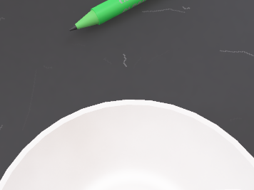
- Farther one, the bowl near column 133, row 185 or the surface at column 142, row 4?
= surface at column 142, row 4
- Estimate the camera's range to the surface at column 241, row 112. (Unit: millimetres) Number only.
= 192
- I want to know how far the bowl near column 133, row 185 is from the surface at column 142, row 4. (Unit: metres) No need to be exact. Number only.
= 0.13
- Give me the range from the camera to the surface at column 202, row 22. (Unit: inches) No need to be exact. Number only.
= 9
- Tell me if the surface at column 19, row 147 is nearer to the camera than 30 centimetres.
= yes
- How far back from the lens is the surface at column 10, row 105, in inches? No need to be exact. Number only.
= 8
